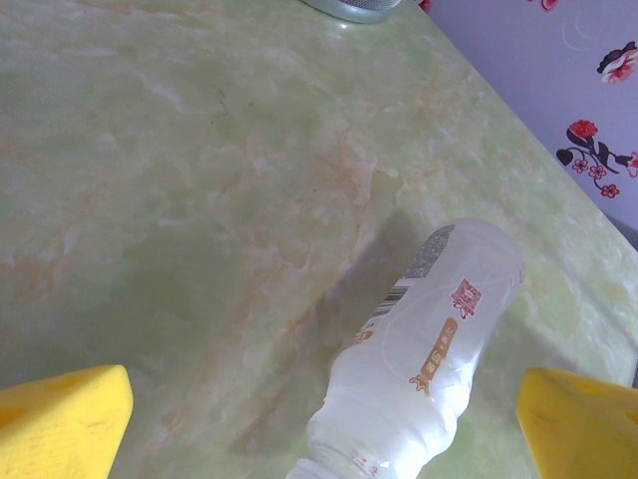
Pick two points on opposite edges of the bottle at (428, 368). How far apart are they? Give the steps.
True span ~ 6.0 cm
Opposite edges: (356, 337), (469, 387)
Span in pixels = sqrt((469 - 356)**2 + (387 - 337)**2) = 124 px
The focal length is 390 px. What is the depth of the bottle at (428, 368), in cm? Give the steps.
Distance = focal length * true span / span in pixels = 390 * 6.0 / 124 = 18.9 cm
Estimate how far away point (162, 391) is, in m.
0.186
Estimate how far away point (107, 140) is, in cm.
23.0
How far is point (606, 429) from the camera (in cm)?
6.7
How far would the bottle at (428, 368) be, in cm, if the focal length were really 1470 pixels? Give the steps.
Distance = focal length * true span / span in pixels = 1470 * 6.0 / 124 = 71.1 cm
